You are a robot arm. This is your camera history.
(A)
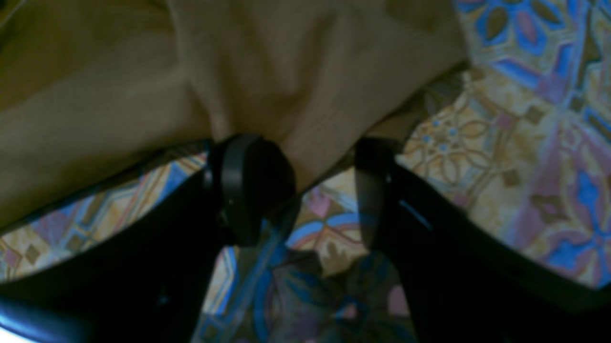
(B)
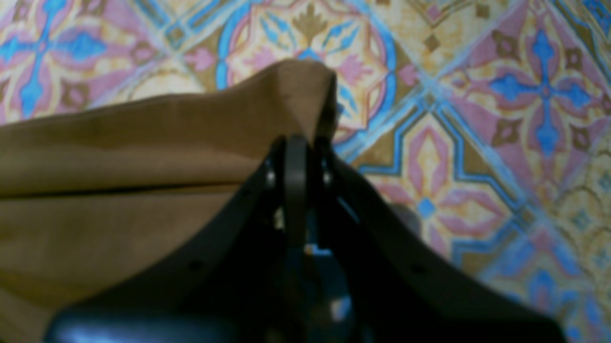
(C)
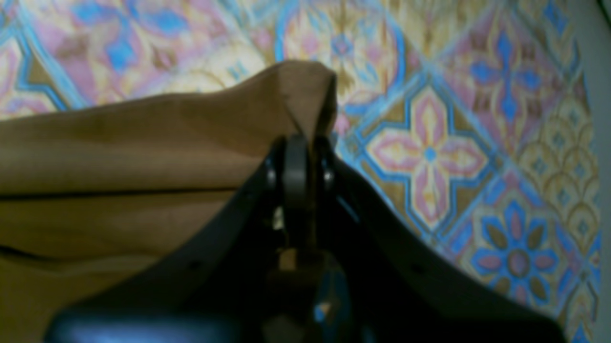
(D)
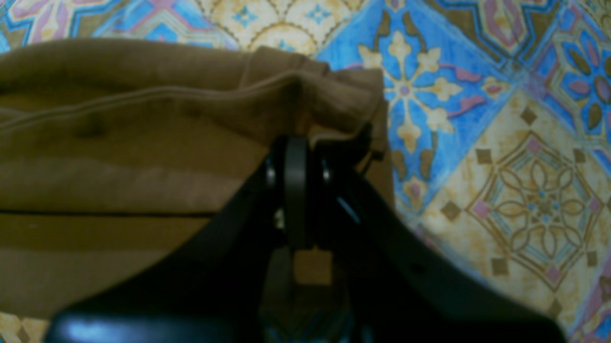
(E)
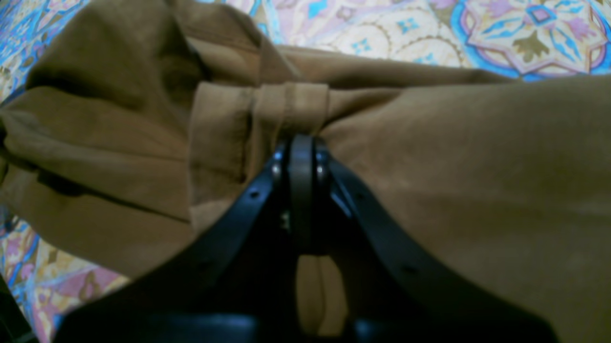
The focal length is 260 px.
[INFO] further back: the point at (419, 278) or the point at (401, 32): point at (401, 32)
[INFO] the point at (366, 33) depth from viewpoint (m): 0.163
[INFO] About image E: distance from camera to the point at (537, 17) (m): 0.139
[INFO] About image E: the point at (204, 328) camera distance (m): 0.038
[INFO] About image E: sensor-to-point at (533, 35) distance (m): 0.136
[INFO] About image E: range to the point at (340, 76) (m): 0.130
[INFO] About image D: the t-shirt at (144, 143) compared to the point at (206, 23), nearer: t-shirt at (144, 143)
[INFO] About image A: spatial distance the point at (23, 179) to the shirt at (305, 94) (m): 0.129
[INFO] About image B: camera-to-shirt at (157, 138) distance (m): 0.125
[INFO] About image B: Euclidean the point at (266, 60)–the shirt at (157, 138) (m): 0.070
